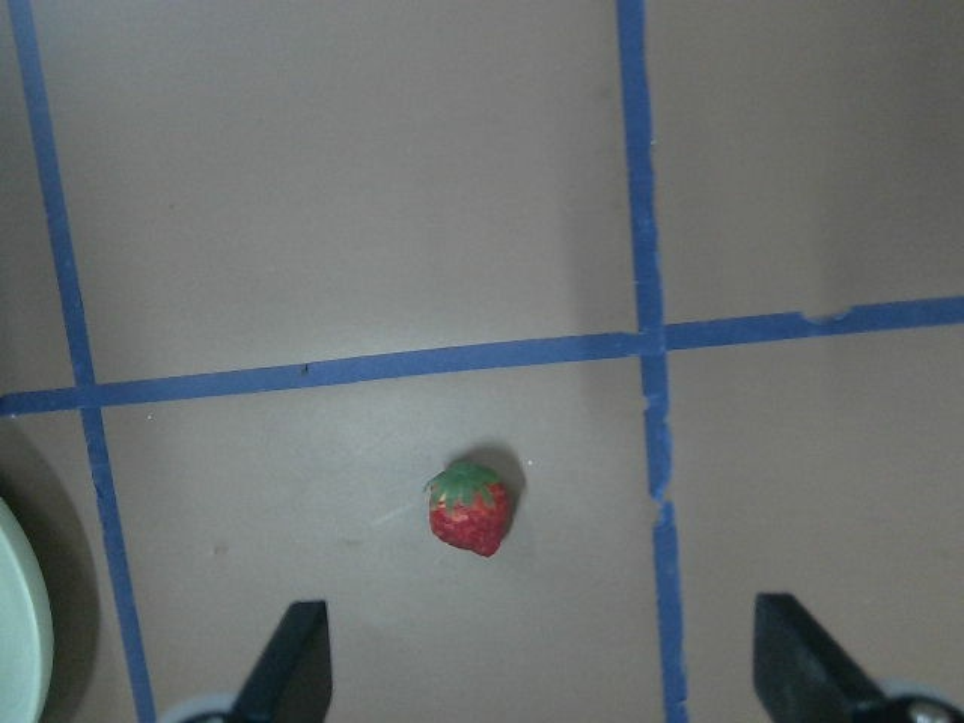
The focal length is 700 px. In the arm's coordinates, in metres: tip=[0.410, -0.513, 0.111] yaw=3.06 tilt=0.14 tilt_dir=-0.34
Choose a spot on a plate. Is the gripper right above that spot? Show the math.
Plate: pixel (24, 606)
Going straight down, the gripper lands at: (559, 489)
Offset right in the image ~ -0.229 m
Offset up in the image ~ -0.051 m
Image right, in the arm's axes = (cos(yaw), sin(yaw)) = (cos(3.06), sin(3.06)) = (-0.997, 0.082)
Image up, in the arm's axes = (-sin(yaw), cos(yaw)) = (-0.082, -0.997)
Move = offset right * image right + offset up * image up = -0.229 * (-0.997, 0.082) + (-0.051) * (-0.082, -0.997) = (0.232, 0.032) m
Target = tip + move = (0.410, -0.513) + (0.232, 0.032) = (0.642, -0.481) m
Distance to move = sqrt(0.232**2 + 0.032**2) = 0.234 m
Lined up (within 0.02 m)? 0.234 >= 0.02, so no
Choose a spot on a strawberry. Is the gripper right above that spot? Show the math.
Strawberry: pixel (467, 496)
Going straight down, the gripper lands at: (559, 489)
Offset right in the image ~ -0.033 m
Offset up in the image ~ 0.001 m
Image right, in the arm's axes = (cos(yaw), sin(yaw)) = (cos(3.06), sin(3.06)) = (-0.997, 0.082)
Image up, in the arm's axes = (-sin(yaw), cos(yaw)) = (-0.082, -0.997)
Move = offset right * image right + offset up * image up = -0.033 * (-0.997, 0.082) + 0.001 * (-0.082, -0.997) = (0.033, -0.004) m
Target = tip + move = (0.410, -0.513) + (0.033, -0.004) = (0.443, -0.517) m
Distance to move = sqrt(0.033**2 + (-0.004)**2) = 0.033 m
Lined up (within 0.02 m)? 0.033 >= 0.02, so no
